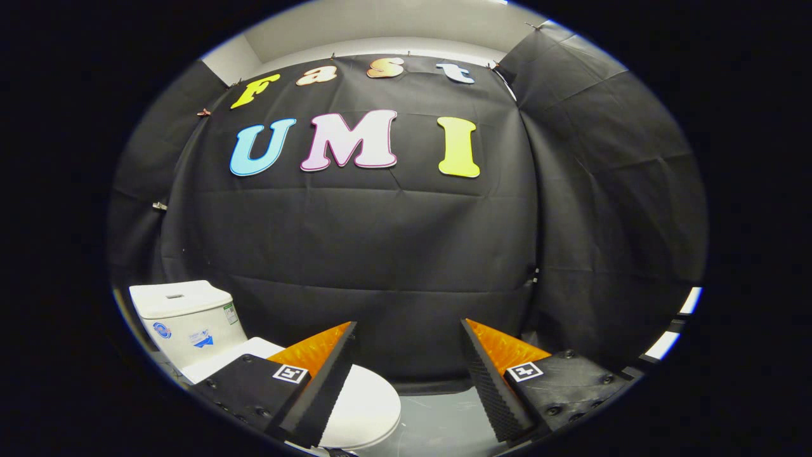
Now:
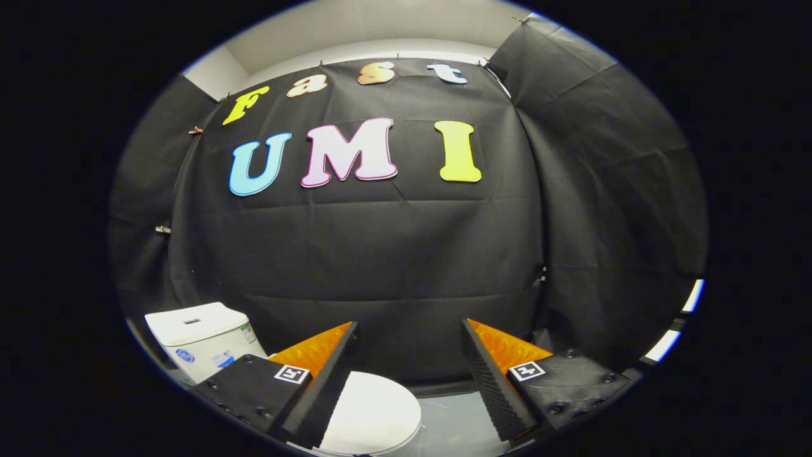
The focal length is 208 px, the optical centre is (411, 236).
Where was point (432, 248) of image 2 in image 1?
[425, 240]
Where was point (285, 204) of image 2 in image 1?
[282, 186]
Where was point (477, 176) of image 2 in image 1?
[475, 172]
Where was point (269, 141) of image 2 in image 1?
[273, 125]
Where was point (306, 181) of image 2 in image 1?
[305, 165]
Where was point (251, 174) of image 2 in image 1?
[252, 155]
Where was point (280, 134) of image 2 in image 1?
[285, 120]
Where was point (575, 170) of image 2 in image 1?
[573, 172]
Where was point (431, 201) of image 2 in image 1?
[428, 193]
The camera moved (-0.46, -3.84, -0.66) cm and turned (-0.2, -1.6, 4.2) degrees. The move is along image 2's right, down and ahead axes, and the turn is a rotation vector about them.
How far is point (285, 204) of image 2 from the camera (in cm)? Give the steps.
In image 1: (282, 186)
Lens distortion: too large to triangulate
Depth by eye ≈ 66.1 cm
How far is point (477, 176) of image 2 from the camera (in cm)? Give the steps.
In image 1: (475, 172)
Lens distortion: too large to triangulate
Depth by eye ≈ 72.0 cm
